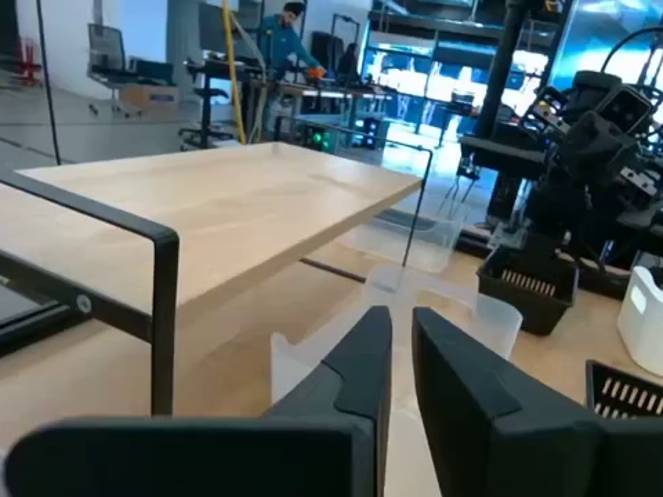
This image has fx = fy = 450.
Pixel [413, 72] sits 3.03 metres from the camera.
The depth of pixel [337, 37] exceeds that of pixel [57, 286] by 2.94 metres.
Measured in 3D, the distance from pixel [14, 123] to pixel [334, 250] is 3.39 metres.
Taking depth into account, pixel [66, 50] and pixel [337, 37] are 2.16 metres apart.
